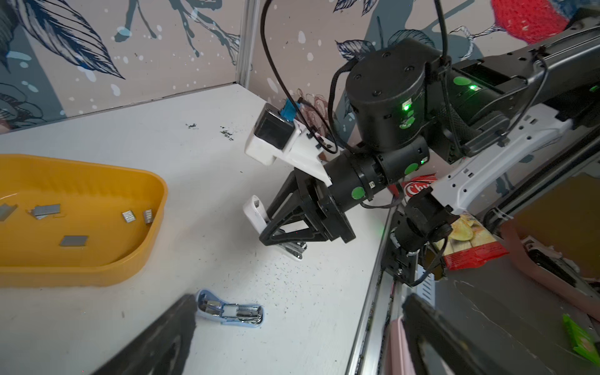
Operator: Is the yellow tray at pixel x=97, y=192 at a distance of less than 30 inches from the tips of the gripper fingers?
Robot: Yes
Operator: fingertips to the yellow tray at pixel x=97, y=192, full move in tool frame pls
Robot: 13.1 inches to the left, 3.3 inches down, 9.9 inches forward
